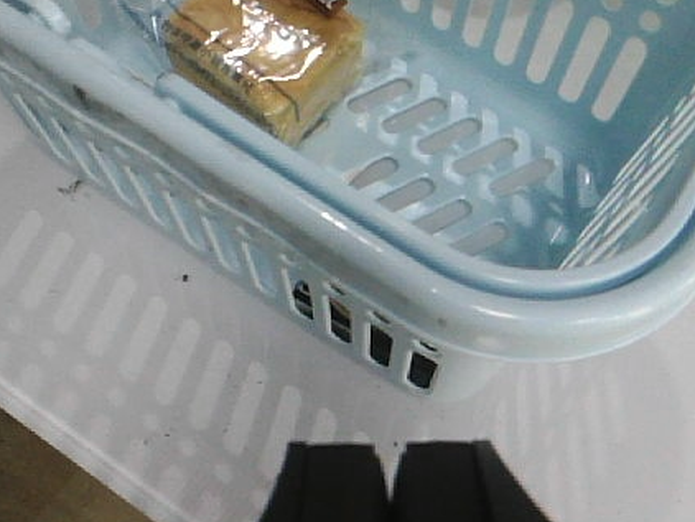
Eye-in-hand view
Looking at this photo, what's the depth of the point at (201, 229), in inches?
Roughly 13.7 inches.

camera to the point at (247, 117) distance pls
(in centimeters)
38.4 centimeters or so.

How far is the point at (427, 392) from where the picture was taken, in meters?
The depth is 0.345 meters.

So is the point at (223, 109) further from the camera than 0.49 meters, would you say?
no

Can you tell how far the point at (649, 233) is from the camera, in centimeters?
19.8 centimeters.

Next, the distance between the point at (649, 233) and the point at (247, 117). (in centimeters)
Just about 23.0 centimeters.

